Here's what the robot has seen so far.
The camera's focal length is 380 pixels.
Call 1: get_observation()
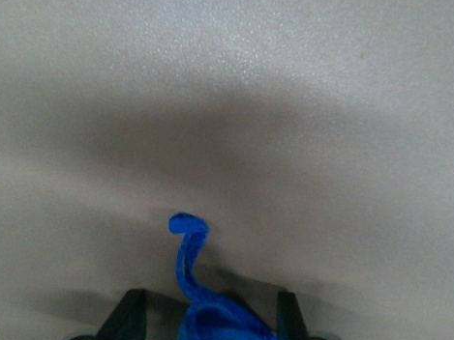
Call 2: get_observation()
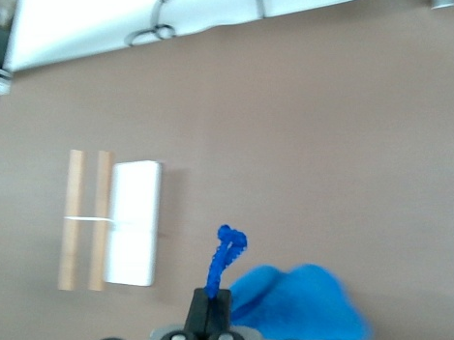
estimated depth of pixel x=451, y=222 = 47.4 centimeters
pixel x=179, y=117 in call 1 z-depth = 13.9 centimeters
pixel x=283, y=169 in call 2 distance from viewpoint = 61.1 centimeters
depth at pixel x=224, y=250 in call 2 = 15.8 centimeters
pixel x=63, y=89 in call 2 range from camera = 97.1 centimeters
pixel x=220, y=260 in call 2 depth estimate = 15.6 centimeters
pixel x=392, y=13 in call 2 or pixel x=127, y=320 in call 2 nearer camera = pixel x=392, y=13 in call 2
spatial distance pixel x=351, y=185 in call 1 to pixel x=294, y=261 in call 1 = 3.8 centimeters
